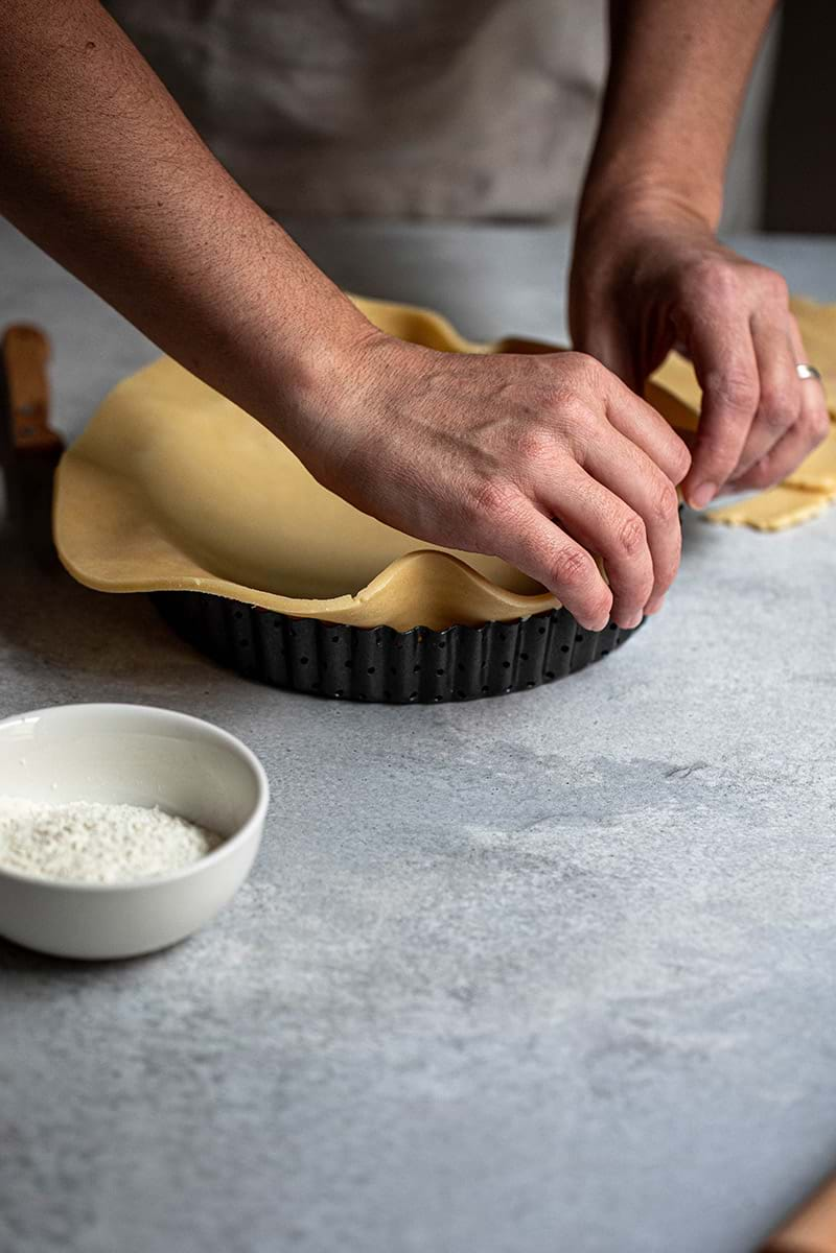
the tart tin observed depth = 85.9 cm.
